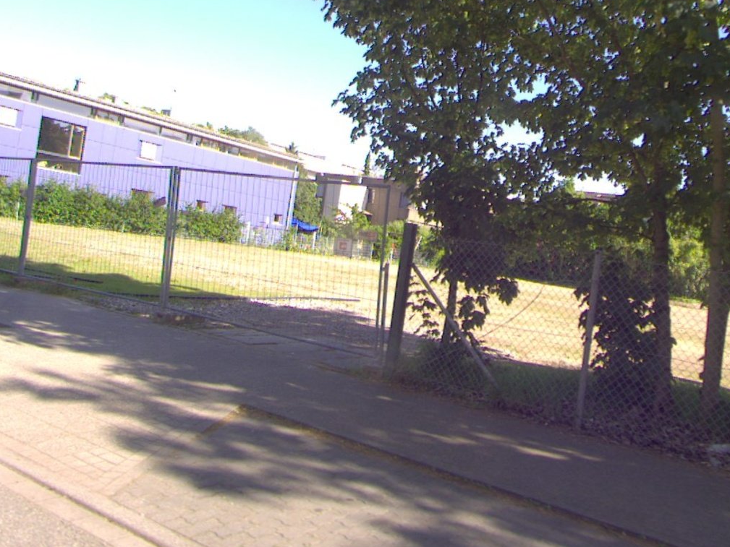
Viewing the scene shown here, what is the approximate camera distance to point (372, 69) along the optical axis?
824 cm

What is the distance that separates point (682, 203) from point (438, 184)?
8.87 feet

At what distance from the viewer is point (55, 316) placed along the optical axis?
30.7 ft

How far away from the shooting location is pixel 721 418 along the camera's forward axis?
607 cm

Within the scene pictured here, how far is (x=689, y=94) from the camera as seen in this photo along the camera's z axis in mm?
5518

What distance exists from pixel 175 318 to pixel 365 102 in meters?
3.68

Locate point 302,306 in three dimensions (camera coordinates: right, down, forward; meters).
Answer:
(-1.17, 0.59, 13.89)

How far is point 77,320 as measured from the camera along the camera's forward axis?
9282 mm

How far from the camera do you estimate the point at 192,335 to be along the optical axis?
914 centimetres

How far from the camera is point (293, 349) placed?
363 inches

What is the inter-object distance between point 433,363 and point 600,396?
183 centimetres

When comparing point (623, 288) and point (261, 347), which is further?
point (261, 347)

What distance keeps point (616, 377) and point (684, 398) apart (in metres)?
0.86

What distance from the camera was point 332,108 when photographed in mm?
8351

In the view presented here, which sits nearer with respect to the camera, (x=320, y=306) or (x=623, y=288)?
(x=623, y=288)

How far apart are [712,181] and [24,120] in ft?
133

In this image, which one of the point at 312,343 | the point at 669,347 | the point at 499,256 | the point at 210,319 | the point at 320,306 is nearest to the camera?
the point at 669,347

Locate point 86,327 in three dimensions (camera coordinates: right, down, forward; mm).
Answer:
(-3252, 608, 8779)

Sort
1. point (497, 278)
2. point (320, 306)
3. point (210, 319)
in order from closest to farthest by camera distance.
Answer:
point (497, 278)
point (210, 319)
point (320, 306)

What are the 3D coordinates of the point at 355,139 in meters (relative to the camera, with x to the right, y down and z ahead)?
(-0.10, -1.51, 8.30)

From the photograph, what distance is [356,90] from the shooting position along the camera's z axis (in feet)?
27.3

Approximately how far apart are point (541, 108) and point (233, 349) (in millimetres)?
4510

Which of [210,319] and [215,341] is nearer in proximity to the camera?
[215,341]
